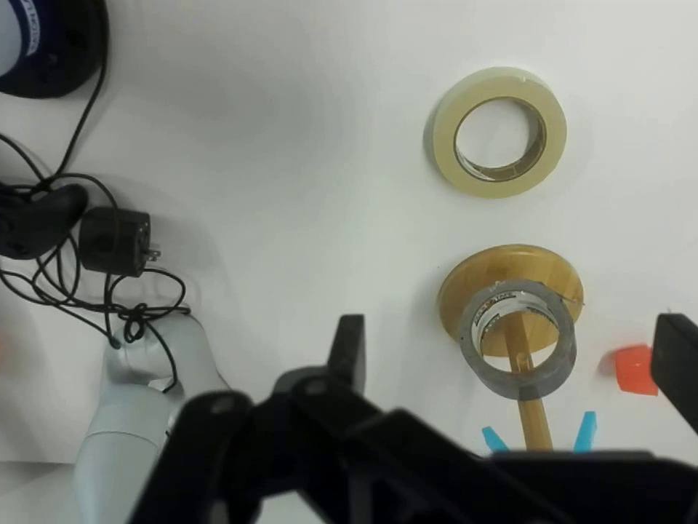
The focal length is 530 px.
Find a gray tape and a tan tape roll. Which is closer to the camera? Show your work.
Gray tape: pixel (516, 295), depth ~ 50.7 cm
Tan tape roll: pixel (497, 82), depth ~ 44.7 cm
Compare the depths: 44.7 < 50.7
Closer: tan tape roll
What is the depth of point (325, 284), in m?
0.609
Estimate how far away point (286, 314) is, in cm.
63.9
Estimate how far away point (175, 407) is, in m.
0.637
